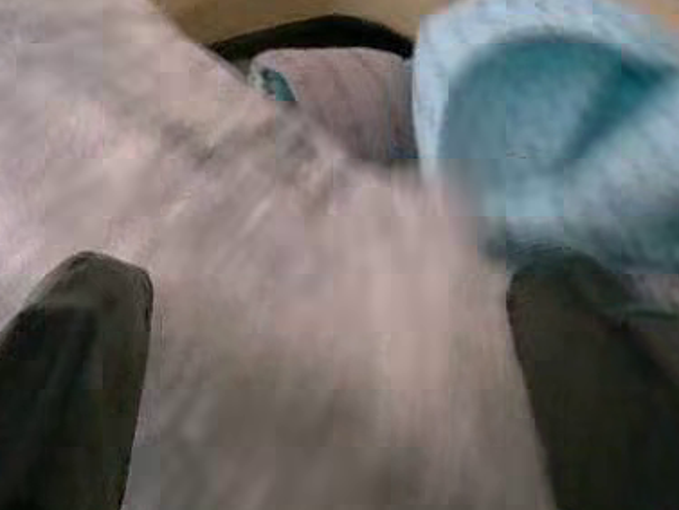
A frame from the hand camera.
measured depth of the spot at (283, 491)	9 cm
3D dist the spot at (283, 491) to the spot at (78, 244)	5 cm
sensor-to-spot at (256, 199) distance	12 cm
